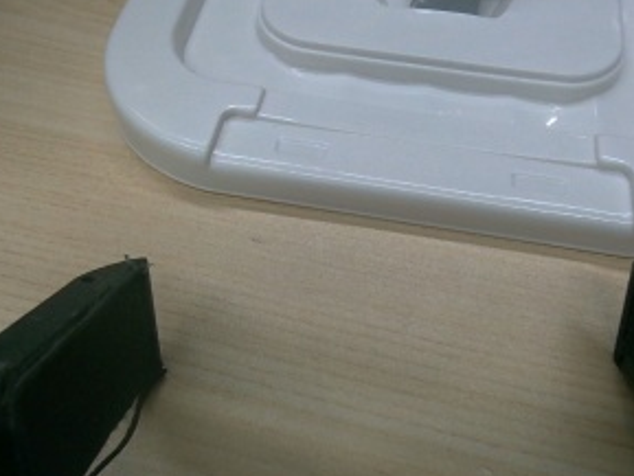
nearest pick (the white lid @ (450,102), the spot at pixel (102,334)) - the spot at pixel (102,334)
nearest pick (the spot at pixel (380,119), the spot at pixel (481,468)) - the spot at pixel (481,468)
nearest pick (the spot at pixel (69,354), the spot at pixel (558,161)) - the spot at pixel (69,354)
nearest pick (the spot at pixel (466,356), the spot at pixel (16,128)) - the spot at pixel (466,356)
